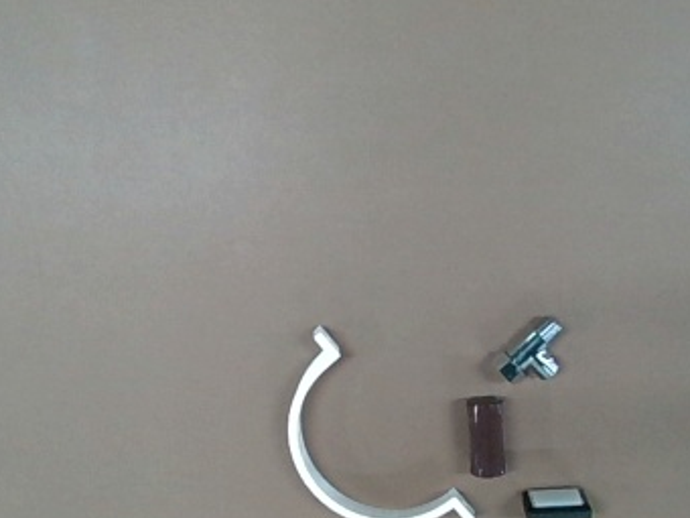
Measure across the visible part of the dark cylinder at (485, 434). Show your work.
Real span ≈ 6.4 cm
Edges: (483, 396), (488, 475)
Apparent span = √((488 − 483)² + (475 − 396)²) = 79 px
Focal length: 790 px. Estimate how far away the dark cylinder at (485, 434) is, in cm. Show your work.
Depth = focal length × real span / apparent span = 790 × 6.4 / 79 = 64.0 cm
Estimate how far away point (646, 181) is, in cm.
60.3
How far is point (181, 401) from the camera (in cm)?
65.9
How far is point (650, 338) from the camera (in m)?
0.625
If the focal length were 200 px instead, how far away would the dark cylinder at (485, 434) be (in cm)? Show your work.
Depth = focal length × real span / apparent span = 200 × 6.4 / 79 = 16.2 cm
